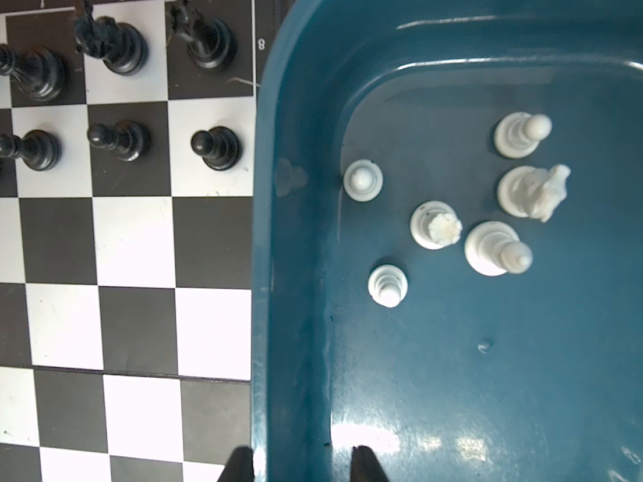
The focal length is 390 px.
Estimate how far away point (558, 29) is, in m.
0.136
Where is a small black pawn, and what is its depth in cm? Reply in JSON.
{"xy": [215, 143], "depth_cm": 13.6}
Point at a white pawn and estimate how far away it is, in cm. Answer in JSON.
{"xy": [521, 131], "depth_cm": 13.8}
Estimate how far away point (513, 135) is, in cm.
14.6
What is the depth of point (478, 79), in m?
0.151
